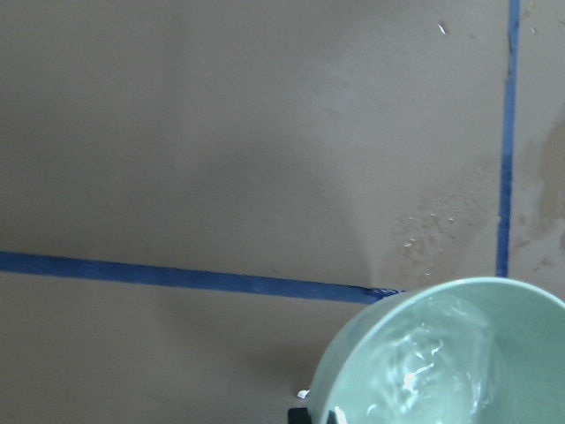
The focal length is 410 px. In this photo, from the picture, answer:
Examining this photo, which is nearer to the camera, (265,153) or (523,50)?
(265,153)

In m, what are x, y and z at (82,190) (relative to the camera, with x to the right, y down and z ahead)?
(-0.100, -0.012, 0.205)

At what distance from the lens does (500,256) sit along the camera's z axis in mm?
276

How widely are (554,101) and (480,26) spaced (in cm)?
8.0

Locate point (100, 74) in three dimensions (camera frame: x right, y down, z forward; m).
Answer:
(-0.094, -0.072, 0.211)

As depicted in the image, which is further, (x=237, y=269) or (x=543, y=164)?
(x=543, y=164)

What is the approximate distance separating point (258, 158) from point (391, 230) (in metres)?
0.093

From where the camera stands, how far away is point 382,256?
0.821 feet

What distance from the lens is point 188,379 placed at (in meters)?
0.213

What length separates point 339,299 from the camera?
9.45 inches

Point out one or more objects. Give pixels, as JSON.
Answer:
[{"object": "water", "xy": [423, 362]}]

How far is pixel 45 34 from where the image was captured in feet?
0.674

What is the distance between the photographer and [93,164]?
8.16 inches

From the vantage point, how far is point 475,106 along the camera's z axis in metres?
0.279

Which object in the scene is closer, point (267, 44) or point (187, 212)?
point (187, 212)

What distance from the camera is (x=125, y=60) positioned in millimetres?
216

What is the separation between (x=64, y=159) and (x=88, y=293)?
68mm

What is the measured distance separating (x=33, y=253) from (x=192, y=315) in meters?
0.082
